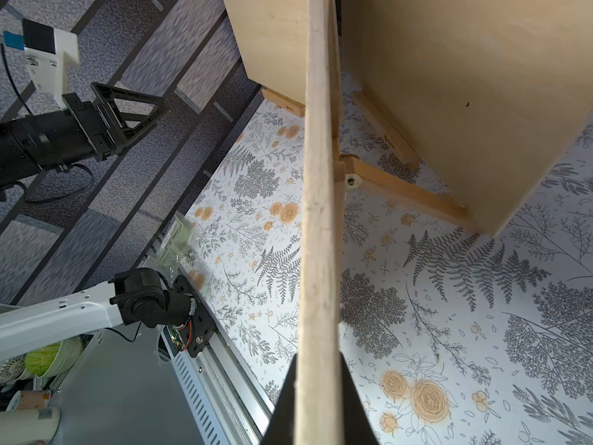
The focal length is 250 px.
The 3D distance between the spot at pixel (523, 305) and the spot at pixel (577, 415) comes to 3.7 inches.
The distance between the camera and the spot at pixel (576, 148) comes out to 11.2 inches.
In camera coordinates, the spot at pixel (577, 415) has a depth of 8.1 inches.
